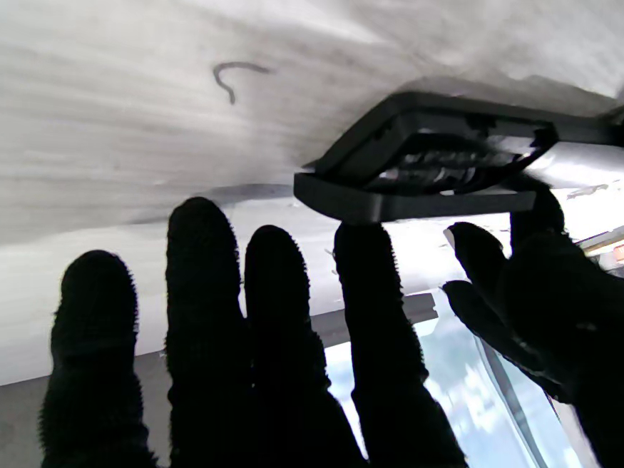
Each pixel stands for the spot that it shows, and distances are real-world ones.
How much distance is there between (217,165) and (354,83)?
0.120 ft

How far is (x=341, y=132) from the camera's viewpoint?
9.2 cm

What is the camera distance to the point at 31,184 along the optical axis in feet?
0.255

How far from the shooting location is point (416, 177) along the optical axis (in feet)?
0.306

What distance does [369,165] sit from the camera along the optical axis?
0.281 ft

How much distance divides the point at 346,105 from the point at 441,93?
22mm

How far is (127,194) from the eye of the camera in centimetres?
9.2

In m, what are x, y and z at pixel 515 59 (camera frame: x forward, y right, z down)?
(0.083, 0.044, -0.038)

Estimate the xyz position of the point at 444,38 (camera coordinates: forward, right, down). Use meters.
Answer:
(0.070, 0.024, -0.036)

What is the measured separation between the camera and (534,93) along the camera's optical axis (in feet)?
0.330

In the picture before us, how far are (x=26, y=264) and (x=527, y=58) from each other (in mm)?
142

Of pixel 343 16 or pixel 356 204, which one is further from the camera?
pixel 356 204

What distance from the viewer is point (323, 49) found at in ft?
0.213

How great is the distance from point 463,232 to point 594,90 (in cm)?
7.6

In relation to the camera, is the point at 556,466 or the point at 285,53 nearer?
the point at 285,53

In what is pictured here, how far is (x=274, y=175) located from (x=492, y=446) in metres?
0.804

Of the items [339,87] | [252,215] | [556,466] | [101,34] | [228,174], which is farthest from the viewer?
[556,466]

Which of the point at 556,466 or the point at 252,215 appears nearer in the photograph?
the point at 252,215

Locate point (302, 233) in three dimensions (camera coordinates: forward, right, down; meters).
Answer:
(0.161, -0.004, 0.000)

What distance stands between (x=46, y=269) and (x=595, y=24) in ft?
0.519

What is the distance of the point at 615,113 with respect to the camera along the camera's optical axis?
0.435 ft

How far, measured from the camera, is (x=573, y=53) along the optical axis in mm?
88

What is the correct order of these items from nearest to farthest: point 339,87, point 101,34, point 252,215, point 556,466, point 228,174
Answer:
point 101,34 < point 339,87 < point 228,174 < point 252,215 < point 556,466
